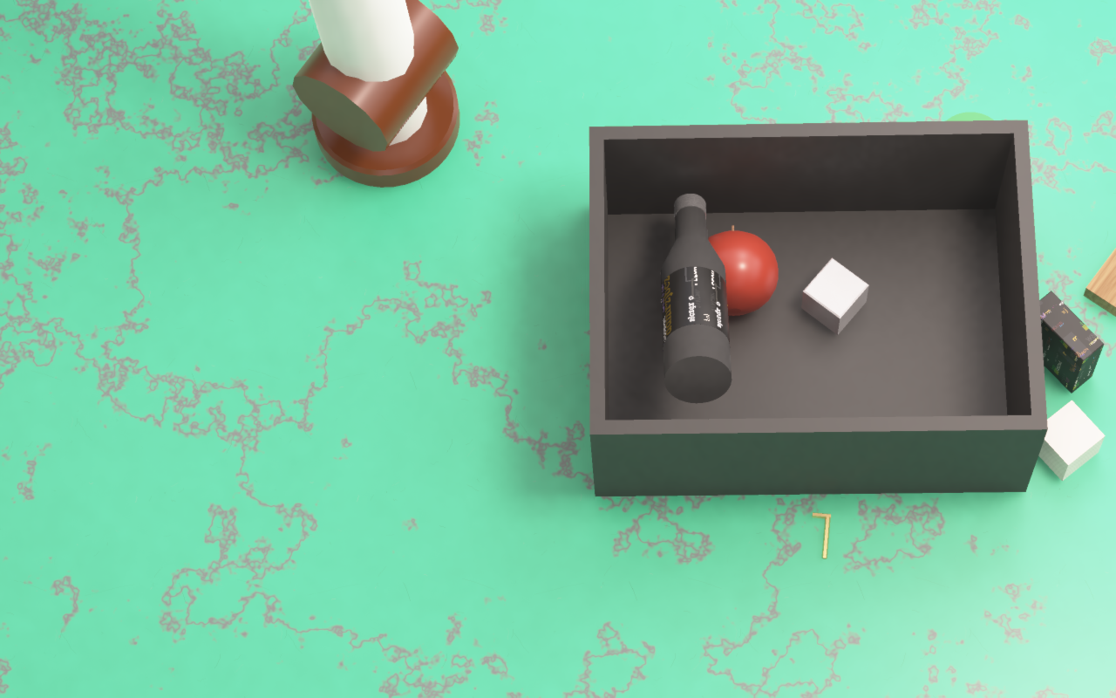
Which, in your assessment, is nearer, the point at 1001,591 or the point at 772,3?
the point at 1001,591

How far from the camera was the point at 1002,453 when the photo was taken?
2562 millimetres

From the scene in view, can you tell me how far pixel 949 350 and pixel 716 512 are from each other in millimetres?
273

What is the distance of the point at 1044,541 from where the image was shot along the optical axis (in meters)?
2.64

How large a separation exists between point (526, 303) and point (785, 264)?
0.827 ft

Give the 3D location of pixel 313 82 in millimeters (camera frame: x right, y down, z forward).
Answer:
(-227, -248, 2668)

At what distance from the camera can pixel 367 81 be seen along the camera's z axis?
8.708ft

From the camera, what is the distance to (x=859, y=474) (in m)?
2.62

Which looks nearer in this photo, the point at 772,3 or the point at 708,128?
the point at 708,128

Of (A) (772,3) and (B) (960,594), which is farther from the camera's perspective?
(A) (772,3)

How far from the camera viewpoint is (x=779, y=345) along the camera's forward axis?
2.72 metres

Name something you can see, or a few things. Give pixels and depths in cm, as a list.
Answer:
- hex key [826,531]: 265.0 cm
- bottle [694,310]: 256.7 cm

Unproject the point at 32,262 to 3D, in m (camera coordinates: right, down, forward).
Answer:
(-0.510, -0.084, 2.787)

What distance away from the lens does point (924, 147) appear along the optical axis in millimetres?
2638

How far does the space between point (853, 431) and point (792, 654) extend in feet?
0.77

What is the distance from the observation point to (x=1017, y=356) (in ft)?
8.53

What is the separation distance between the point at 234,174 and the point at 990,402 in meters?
0.77

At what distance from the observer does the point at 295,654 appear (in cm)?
263.1
